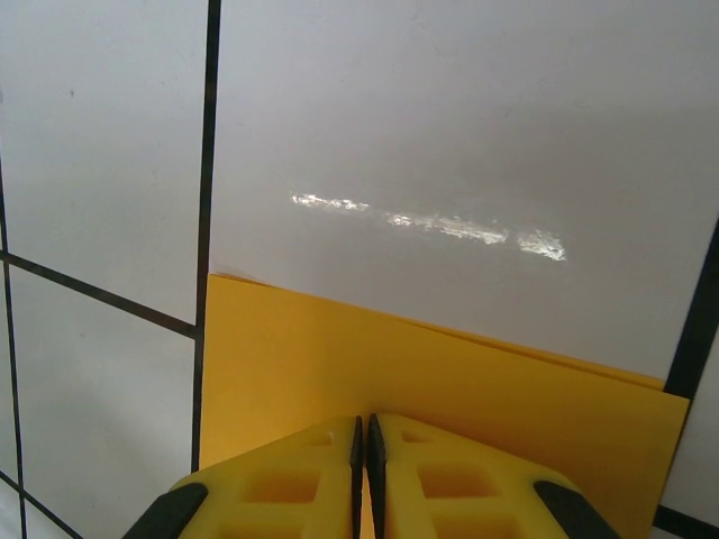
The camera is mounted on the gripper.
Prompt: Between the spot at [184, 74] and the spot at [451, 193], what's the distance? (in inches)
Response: Best guess: 2.8 inches.

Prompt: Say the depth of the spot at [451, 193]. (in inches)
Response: About 3.1 inches from the camera.

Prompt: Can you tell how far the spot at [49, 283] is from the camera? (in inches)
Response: The spot at [49, 283] sits about 5.8 inches away.

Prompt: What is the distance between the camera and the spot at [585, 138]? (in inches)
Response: The spot at [585, 138] sits about 2.6 inches away.

